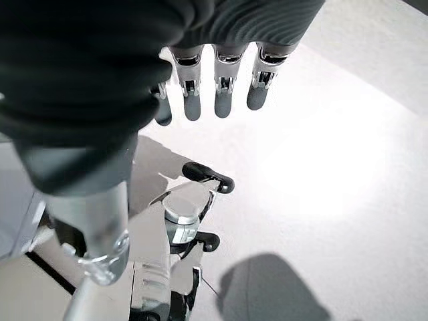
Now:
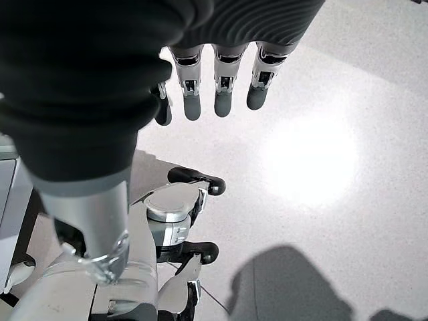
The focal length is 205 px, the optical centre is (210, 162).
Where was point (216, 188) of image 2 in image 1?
[225, 188]
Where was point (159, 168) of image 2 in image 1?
[174, 162]
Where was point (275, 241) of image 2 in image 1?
[273, 242]
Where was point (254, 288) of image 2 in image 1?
[247, 279]
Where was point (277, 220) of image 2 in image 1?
[277, 224]
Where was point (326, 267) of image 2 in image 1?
[316, 272]
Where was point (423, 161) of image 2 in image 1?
out of view
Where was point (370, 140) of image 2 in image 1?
[380, 164]
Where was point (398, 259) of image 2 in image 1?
[384, 276]
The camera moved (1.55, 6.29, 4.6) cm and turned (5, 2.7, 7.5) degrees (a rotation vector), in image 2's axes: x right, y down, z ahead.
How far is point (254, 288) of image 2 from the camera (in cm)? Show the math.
Match in image 1: (247, 279)
Lens distortion: small
Without the rotation = (247, 279) rotated by (-5, -2.7, -7.5) degrees = (256, 297)
Disparity in y = 297 - 288 = 9 px, too small to triangulate
Depth by eye ≈ 73.8 cm
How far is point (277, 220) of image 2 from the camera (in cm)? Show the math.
Match in image 1: (277, 224)
Lens distortion: small
Without the rotation = (277, 224) rotated by (-5, -2.7, -7.5) degrees = (277, 234)
Disparity in y = 234 - 220 = 14 px
Pixels from centre = 234 - 162 = 72 px
Depth = (focal length * move down - pixels from centre * move ahead) / disparity = (205 * 6.29 - 72 * 4.6) / 14 = (1289.45 - 331.2) / 14 = 958.25 / 14 = 68.4 cm
